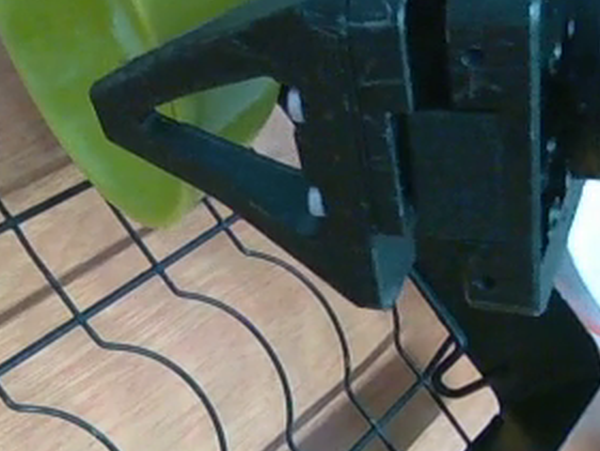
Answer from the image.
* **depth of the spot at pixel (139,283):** 27.3cm
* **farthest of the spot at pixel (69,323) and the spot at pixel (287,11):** the spot at pixel (69,323)
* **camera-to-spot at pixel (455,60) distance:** 13.6cm
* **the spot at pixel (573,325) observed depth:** 31.6cm
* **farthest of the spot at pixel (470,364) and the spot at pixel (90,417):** the spot at pixel (470,364)
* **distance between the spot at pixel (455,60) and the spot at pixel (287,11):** 3.0cm
